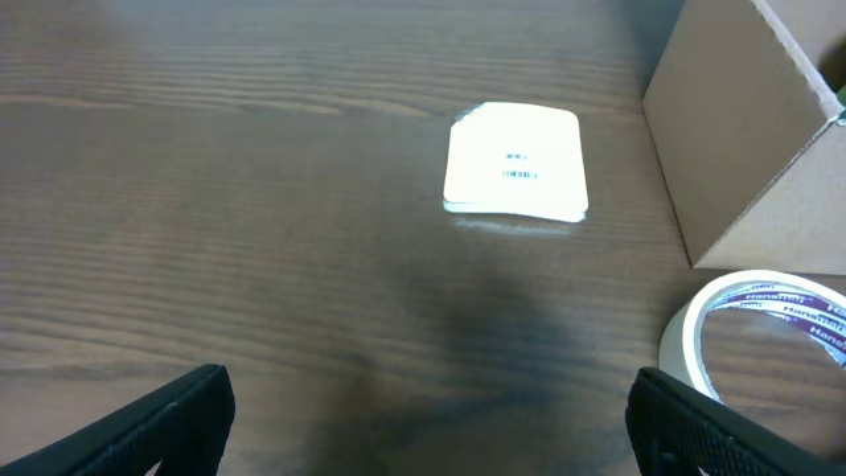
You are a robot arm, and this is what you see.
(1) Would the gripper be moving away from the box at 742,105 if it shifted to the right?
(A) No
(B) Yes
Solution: (A) No
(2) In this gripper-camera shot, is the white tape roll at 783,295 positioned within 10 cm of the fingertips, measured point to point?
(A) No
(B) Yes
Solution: (A) No
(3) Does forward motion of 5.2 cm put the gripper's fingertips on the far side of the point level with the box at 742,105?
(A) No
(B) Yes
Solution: (A) No
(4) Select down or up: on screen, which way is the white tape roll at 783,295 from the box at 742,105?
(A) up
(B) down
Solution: (B) down
